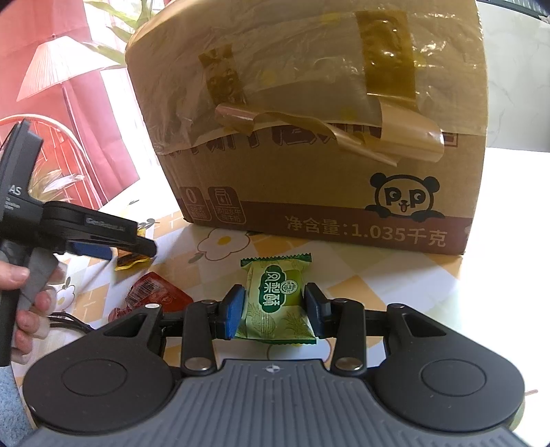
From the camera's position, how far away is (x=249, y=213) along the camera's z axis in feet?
0.763

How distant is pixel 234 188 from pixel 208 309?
145 millimetres

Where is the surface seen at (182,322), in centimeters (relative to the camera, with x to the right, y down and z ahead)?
(-3.4, 3.5, 8.7)

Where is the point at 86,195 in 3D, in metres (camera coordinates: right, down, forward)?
(-0.420, -0.074, 0.460)

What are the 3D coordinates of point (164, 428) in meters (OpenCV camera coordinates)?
(-0.021, 0.038, 0.034)

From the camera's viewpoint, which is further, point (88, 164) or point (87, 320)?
point (88, 164)

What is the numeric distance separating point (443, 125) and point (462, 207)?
57 mm

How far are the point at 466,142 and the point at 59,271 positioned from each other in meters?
0.314

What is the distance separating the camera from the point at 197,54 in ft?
0.488

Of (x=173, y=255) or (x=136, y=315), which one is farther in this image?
(x=173, y=255)

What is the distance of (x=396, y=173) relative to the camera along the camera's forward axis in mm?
146

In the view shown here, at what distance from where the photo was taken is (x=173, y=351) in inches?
5.88

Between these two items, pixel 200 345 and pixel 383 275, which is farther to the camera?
pixel 383 275

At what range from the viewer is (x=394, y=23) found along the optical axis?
90 millimetres

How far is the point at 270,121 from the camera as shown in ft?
0.519

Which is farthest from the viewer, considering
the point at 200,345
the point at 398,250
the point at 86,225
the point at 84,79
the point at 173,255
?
the point at 84,79

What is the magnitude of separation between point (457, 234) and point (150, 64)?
28.0cm

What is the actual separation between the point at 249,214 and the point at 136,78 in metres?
0.176

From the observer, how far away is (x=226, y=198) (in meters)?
0.233

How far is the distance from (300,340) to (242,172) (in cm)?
14.0

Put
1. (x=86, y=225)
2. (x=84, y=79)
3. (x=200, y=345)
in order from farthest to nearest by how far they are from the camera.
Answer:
(x=84, y=79), (x=86, y=225), (x=200, y=345)

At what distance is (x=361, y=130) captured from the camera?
137 mm

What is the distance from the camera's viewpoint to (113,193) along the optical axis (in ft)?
1.725
